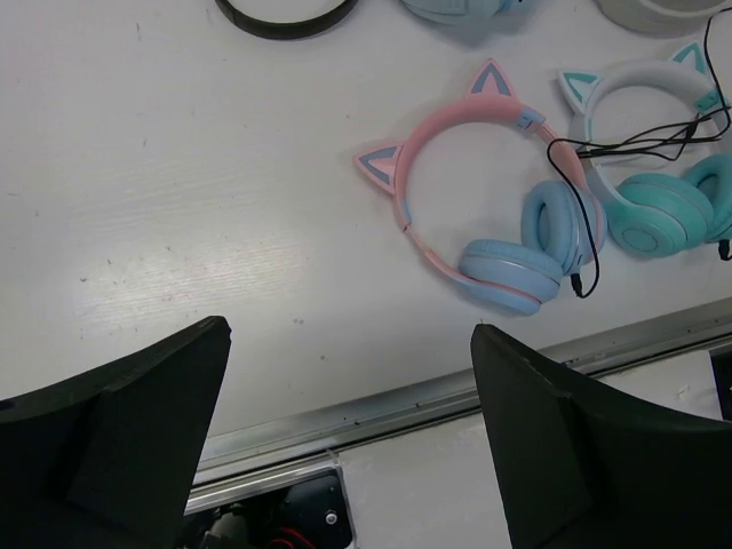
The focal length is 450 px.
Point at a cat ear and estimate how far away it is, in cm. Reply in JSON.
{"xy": [378, 162], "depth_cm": 40.9}
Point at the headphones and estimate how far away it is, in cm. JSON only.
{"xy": [517, 277], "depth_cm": 37.1}
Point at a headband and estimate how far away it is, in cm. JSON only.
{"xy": [272, 31], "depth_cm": 40.9}
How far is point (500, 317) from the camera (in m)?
0.446
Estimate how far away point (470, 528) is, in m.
0.430
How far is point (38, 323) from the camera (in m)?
0.380
